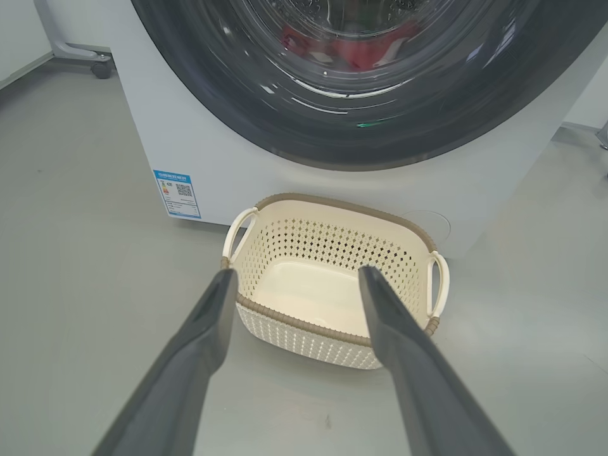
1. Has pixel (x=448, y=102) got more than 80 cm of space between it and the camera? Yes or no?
No
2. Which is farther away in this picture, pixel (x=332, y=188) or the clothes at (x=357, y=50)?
The farther one is pixel (x=332, y=188).
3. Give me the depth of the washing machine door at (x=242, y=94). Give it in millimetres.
About 375 mm.
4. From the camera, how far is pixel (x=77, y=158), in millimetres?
741 mm, roughly.
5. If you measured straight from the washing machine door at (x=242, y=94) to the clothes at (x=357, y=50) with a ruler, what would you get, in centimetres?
Just about 16.1 cm.
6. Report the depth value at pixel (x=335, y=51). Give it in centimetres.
Roughly 41.8 cm from the viewpoint.
